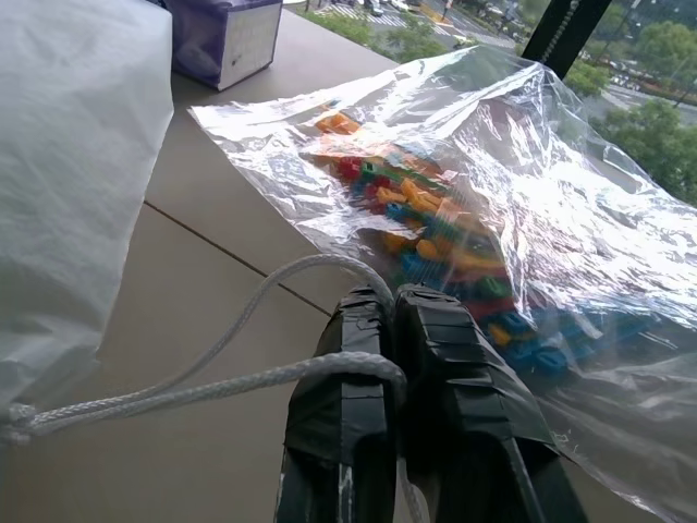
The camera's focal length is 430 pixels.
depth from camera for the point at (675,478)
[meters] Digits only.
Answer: 0.175
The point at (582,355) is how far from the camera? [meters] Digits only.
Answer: 0.196
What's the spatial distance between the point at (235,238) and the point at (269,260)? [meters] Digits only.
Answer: 0.025
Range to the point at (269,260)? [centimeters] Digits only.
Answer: 23.5
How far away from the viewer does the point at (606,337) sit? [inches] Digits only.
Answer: 7.9
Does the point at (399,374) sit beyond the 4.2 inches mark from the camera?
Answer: No.
